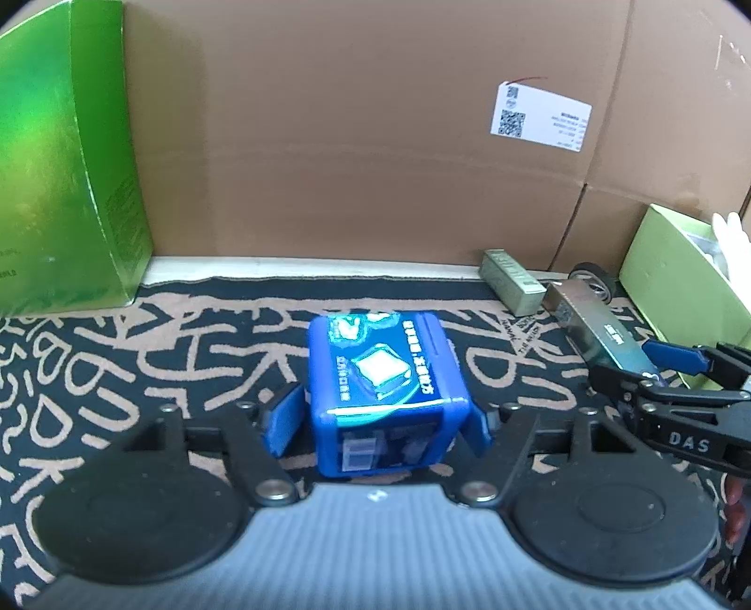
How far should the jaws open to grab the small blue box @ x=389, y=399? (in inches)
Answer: 2.1
